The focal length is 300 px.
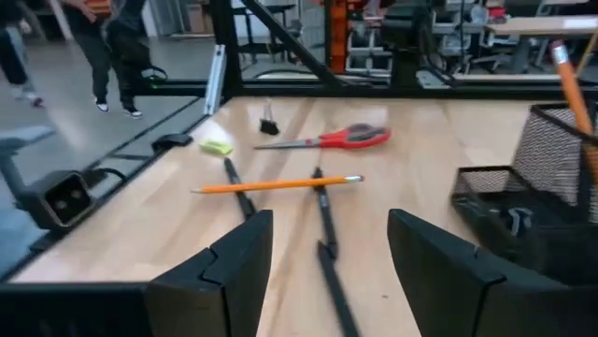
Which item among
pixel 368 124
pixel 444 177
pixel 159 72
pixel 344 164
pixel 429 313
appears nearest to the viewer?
pixel 429 313

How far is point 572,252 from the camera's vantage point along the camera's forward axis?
0.203 m

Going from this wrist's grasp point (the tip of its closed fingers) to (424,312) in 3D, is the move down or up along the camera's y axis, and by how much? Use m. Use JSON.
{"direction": "down", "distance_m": 0.020}

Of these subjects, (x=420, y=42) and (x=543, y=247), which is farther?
(x=420, y=42)

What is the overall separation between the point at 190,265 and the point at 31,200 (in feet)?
1.012

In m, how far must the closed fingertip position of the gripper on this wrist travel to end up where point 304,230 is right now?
0.183

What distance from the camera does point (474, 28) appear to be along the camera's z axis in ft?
5.911

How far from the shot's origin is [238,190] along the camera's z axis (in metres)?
0.333

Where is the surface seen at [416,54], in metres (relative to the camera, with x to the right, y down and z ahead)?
(0.220, -0.216, 0.566)

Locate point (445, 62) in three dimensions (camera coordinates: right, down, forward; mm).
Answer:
(949, -700, 1956)

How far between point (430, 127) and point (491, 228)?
0.858 feet

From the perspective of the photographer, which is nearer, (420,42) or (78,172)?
(78,172)

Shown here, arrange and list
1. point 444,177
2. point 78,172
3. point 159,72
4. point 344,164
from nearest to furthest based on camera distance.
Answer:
point 78,172 → point 444,177 → point 344,164 → point 159,72

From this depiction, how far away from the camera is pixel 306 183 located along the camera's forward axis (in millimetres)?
334

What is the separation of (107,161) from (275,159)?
2271 mm

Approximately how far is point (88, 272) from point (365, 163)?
31.3cm

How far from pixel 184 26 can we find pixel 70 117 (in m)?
2.879

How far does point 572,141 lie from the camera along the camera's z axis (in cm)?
21.9

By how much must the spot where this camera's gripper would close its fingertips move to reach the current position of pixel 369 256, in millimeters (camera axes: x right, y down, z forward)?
(49, 55, 147)

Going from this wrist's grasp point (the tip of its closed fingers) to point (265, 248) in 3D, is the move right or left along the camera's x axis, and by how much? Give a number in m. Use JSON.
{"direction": "left", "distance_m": 0.021}

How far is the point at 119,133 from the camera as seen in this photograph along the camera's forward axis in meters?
2.606

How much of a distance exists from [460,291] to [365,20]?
2246mm

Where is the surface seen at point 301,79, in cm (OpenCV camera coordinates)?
(0.3, -20.4, 68.0)

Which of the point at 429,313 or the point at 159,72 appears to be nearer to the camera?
the point at 429,313

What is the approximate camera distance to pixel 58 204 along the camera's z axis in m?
0.288

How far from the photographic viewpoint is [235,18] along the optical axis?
0.604m

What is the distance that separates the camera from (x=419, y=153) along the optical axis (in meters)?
0.404
